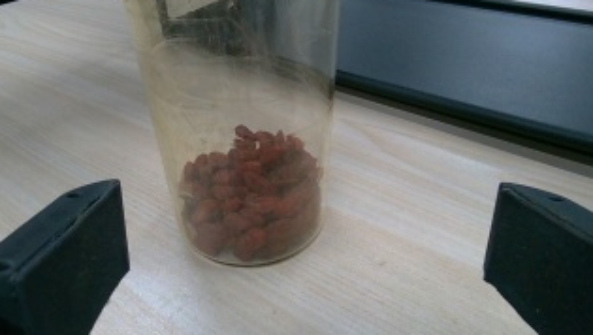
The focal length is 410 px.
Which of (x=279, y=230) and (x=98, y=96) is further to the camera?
(x=98, y=96)

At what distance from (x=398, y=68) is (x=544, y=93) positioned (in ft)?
0.286

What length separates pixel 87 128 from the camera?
0.778 feet

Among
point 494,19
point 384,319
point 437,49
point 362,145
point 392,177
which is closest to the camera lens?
point 384,319

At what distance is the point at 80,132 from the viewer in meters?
0.233

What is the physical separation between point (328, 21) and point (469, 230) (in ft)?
0.357

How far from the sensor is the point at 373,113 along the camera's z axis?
25.0 cm

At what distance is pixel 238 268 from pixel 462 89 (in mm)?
182

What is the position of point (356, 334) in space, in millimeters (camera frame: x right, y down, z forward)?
(20, 56, 138)

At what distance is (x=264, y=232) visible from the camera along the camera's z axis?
14.9 centimetres

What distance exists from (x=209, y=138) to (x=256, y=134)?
0.048 feet

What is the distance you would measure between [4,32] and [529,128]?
0.438 metres

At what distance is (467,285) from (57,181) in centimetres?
19.2

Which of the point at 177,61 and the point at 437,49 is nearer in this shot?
the point at 177,61

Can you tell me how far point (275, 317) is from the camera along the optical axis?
0.142 meters

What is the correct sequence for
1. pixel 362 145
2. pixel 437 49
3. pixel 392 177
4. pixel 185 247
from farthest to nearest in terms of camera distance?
pixel 437 49 → pixel 362 145 → pixel 392 177 → pixel 185 247

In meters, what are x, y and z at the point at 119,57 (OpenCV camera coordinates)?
(-0.143, -0.089, 0.320)

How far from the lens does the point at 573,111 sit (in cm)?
23.6

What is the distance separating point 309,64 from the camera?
121 mm

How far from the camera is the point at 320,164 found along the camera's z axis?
150 mm

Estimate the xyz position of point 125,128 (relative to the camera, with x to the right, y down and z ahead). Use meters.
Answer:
(-0.102, -0.023, 0.237)

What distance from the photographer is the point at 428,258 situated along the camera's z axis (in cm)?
16.4

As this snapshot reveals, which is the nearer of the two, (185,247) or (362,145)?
(185,247)
